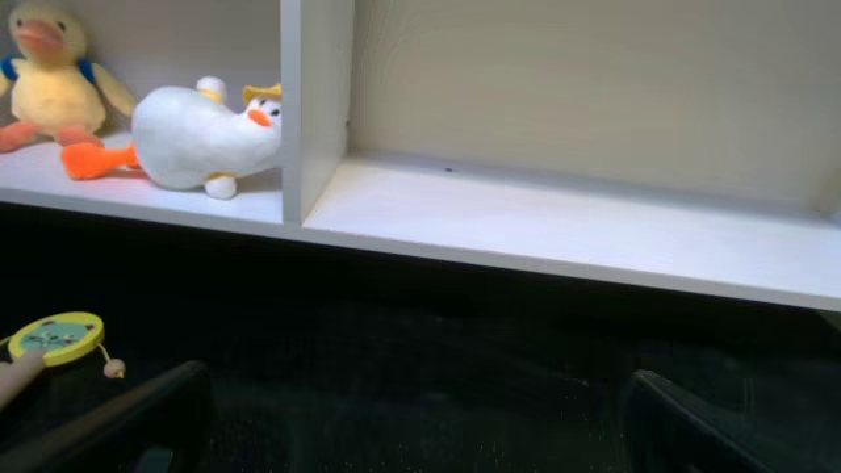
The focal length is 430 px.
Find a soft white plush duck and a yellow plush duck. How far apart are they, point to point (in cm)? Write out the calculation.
Soft white plush duck: pixel (205, 145), depth ≈ 30.6 cm
Yellow plush duck: pixel (54, 80), depth ≈ 36.6 cm
Gap across the image ≈ 17.4 cm
Depth gap = 36.6 - 30.6 = 6.0 cm
Straight-line distance = sqrt(gap across the image^2 + depth gap^2) = sqrt(17.4^2 + 6.0^2) = 18.4 cm
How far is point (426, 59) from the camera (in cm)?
43.8
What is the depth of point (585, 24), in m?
0.419
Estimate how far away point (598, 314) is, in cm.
40.8
